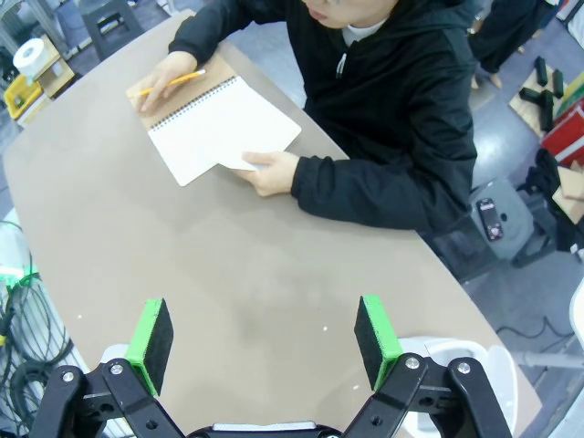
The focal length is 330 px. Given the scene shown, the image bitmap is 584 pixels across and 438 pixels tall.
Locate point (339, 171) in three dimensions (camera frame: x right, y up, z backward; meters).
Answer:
(0.071, 0.085, -0.495)

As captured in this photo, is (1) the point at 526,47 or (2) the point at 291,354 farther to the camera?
(1) the point at 526,47

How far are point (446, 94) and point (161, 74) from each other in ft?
1.618

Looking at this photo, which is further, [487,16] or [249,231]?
[487,16]

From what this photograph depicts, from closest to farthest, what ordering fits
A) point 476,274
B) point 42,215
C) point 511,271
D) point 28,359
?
point 42,215, point 28,359, point 476,274, point 511,271

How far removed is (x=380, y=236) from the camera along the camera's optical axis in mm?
529

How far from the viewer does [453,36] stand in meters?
0.406

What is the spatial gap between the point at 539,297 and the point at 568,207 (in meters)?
0.645

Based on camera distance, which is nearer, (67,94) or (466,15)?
(466,15)

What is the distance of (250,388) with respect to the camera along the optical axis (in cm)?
46.6

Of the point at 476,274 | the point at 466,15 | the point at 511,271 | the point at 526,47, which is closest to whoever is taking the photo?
the point at 466,15

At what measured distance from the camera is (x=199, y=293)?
50.3 centimetres

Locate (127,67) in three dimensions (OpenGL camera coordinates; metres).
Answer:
(-0.374, 0.360, -0.622)

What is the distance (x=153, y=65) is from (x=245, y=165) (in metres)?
0.347

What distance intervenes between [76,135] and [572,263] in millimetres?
2300

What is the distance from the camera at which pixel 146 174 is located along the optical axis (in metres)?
0.554

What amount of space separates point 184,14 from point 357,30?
45.6 cm

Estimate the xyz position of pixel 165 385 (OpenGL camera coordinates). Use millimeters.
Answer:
(-205, -255, -464)

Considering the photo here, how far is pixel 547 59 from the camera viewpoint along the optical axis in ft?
5.991

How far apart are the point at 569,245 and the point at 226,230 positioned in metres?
1.282

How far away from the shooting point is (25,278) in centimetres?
61.3

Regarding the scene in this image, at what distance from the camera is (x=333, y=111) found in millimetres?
673

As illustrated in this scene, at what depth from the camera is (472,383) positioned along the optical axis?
79 millimetres
